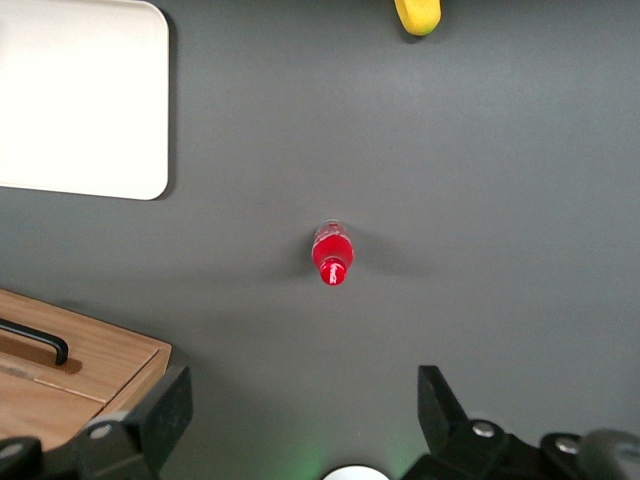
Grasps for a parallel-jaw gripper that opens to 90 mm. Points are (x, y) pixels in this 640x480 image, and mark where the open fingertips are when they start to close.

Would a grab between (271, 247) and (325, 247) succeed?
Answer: No

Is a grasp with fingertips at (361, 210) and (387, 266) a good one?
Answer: No

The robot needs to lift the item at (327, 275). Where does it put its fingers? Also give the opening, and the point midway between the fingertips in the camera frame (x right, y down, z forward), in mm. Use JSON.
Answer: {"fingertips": [[310, 252], [359, 270]], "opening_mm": 58, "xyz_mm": [11, 23, 426]}

